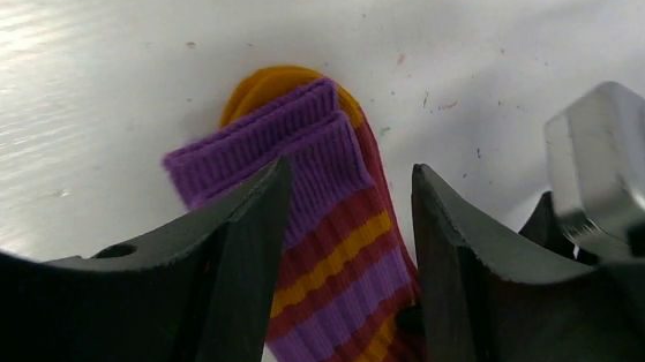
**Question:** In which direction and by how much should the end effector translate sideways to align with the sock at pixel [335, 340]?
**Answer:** left by 0.9 cm

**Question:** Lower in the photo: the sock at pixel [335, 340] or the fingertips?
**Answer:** the sock at pixel [335, 340]

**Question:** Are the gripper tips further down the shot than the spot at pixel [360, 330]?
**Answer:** no

